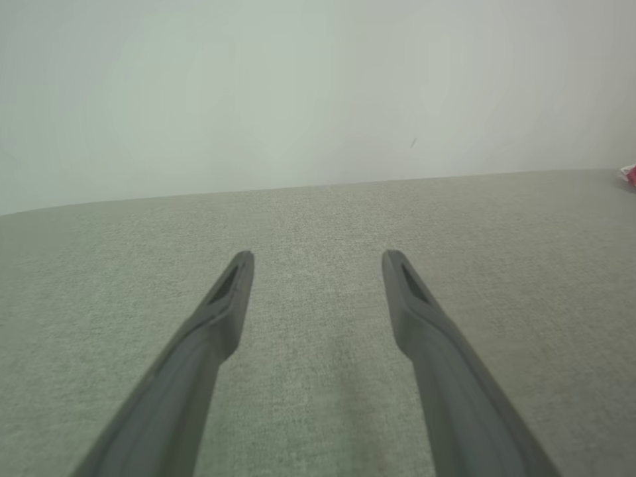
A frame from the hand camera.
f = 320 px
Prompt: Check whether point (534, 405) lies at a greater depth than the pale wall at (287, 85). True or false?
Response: false

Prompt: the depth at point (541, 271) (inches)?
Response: 8.3 inches

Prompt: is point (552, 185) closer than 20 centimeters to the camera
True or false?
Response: false

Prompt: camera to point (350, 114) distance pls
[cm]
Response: 48.3 centimeters

